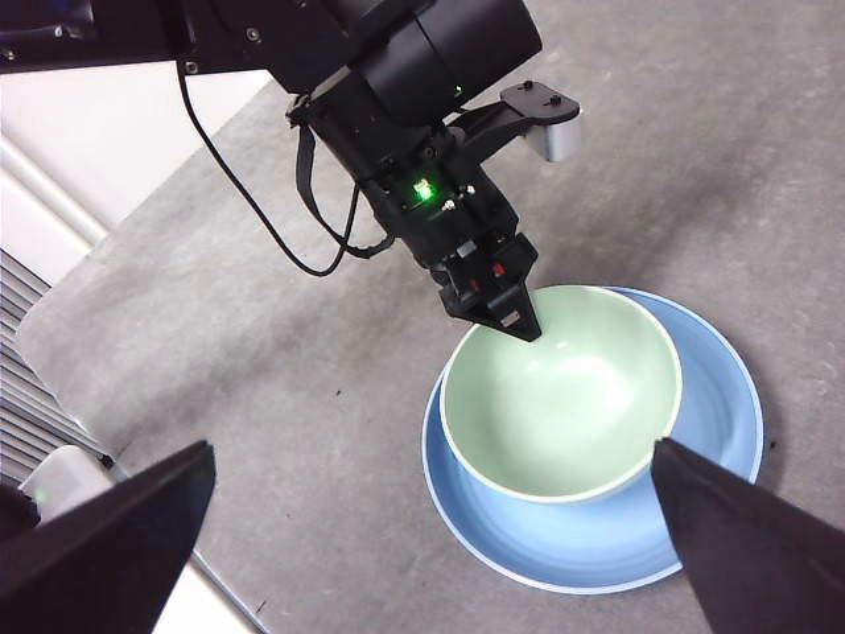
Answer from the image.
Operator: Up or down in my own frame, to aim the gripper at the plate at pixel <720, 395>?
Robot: down
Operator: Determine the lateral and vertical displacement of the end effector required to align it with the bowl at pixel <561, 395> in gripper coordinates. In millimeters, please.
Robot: 83 millimetres right / 116 millimetres down
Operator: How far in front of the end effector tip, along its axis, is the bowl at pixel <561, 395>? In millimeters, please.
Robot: 236 millimetres
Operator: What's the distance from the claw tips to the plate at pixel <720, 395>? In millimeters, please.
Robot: 280 millimetres
